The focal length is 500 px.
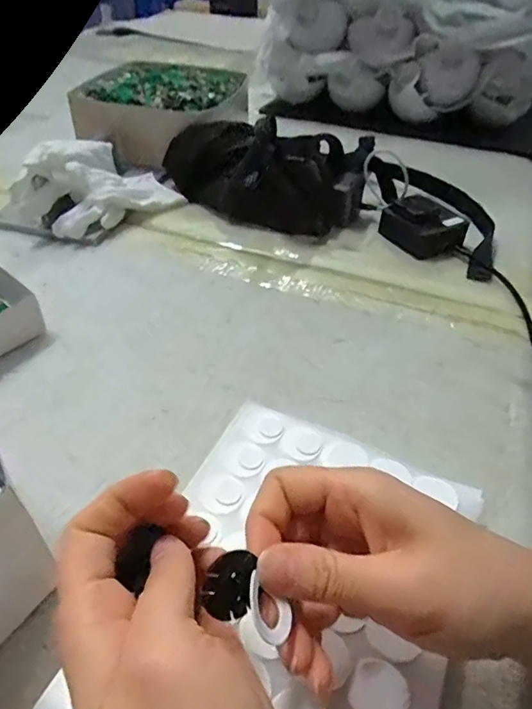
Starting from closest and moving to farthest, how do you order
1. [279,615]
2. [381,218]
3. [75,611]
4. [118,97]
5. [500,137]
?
1. [75,611]
2. [279,615]
3. [381,218]
4. [118,97]
5. [500,137]

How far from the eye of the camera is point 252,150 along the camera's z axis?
61.2 centimetres

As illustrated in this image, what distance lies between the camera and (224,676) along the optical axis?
14.8 cm

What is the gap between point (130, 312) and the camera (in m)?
0.48

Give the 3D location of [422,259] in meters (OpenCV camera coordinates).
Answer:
(0.178, -0.108, 0.568)

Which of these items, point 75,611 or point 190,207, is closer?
point 75,611

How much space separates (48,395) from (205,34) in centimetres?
154.3

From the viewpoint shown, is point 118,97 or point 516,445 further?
point 118,97

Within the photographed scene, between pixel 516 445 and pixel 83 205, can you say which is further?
pixel 83 205

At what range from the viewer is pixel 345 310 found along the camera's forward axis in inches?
19.24

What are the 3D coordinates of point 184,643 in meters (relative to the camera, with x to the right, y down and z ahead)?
(-0.024, 0.086, 0.150)

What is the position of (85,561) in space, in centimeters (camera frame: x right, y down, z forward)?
(-6.6, 7.6, 18.2)

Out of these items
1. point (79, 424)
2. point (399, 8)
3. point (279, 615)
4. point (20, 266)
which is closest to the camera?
point (279, 615)

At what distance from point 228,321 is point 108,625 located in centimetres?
33.0

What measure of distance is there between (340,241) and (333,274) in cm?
7.5

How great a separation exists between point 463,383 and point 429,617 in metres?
0.27

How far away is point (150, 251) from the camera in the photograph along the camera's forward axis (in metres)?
0.56

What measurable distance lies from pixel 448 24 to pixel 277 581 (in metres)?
0.81

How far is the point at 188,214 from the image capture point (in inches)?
24.52

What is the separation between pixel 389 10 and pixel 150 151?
1.433 ft

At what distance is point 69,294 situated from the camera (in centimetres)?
49.5

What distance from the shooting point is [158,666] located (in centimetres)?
14.2

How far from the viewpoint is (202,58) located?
122.2 cm
